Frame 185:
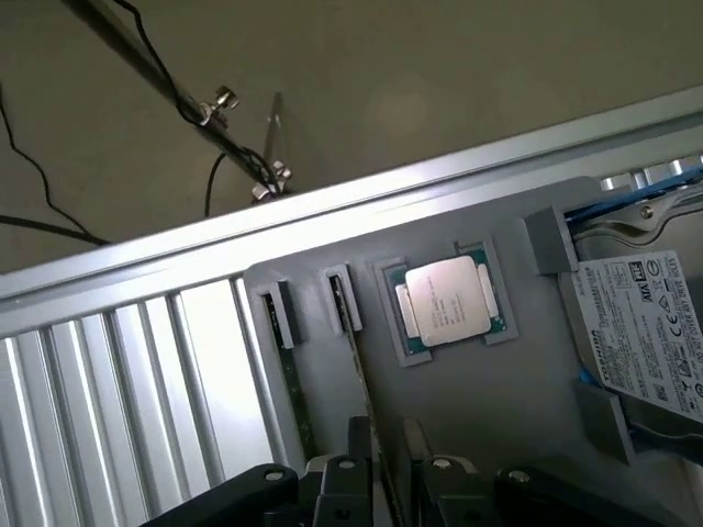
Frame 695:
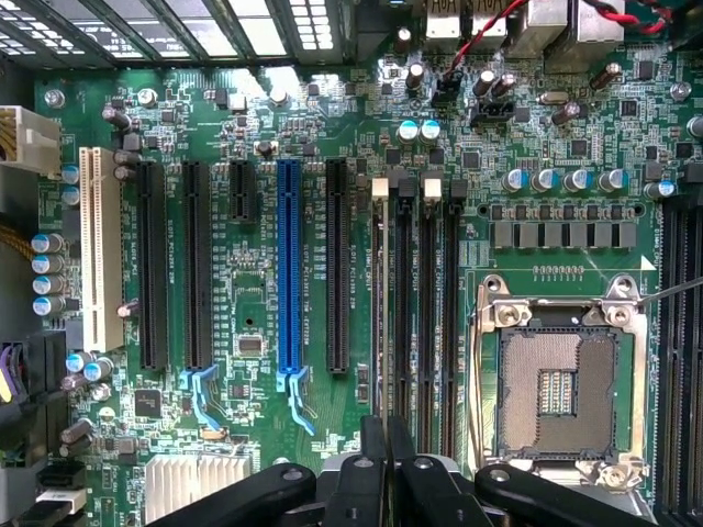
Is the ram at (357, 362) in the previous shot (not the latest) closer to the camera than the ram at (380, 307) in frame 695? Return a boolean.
false
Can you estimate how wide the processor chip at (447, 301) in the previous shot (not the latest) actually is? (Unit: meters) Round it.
0.04 meters
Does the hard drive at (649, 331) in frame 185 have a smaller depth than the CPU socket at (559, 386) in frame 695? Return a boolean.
true
